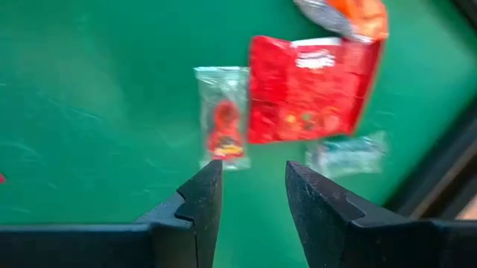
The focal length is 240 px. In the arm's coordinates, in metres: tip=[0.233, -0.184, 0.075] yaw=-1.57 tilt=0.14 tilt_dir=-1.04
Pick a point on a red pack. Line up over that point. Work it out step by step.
Red pack: pixel (311, 74)
Where the gripper would land: (238, 127)
Offset right in the picture: about 0.052 m
Offset up in the picture: about 0.040 m
Picture right, in the arm's axes = (cos(yaw), sin(yaw)) = (cos(-1.57), sin(-1.57)) = (0.001, -1.000)
Picture up, in the arm's axes = (-sin(yaw), cos(yaw)) = (1.000, 0.001)
Move = offset right * picture right + offset up * picture up = 0.052 * (0.001, -1.000) + 0.040 * (1.000, 0.001) = (0.040, -0.052) m
Target = tip + move = (0.233, -0.184) + (0.040, -0.052) = (0.273, -0.236) m
Distance to move = sqrt(0.040^2 + (-0.052)^2) = 0.066 m
Lined up already (within 0.02 m)? 0.066 >= 0.02, so no
